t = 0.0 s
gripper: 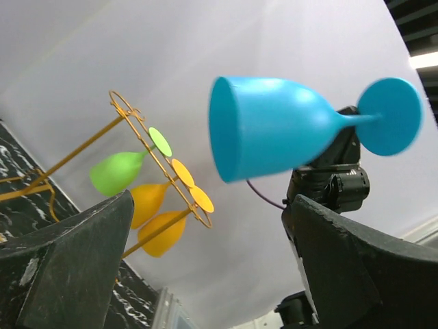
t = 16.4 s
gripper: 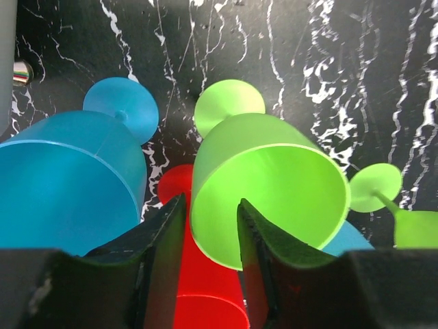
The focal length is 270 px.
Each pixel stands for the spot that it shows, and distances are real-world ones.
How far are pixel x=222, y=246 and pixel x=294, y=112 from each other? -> 18.3 centimeters
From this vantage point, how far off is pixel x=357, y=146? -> 31.2 centimeters
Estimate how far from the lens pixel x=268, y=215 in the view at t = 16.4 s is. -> 18.0 centimeters
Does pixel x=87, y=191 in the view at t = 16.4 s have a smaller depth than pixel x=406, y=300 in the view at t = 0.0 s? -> no
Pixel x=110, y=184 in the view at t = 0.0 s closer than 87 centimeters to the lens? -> yes
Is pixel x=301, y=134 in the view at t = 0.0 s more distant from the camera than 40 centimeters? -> no
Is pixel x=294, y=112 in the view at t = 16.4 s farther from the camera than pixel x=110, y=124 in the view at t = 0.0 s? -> no
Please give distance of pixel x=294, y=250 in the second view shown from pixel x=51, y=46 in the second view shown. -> 26.9 centimeters
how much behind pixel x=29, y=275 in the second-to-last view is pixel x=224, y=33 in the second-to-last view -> 61.4 centimeters
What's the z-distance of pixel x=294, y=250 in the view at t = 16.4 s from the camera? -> 7.4 centimeters
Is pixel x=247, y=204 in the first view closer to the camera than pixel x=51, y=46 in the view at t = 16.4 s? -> no
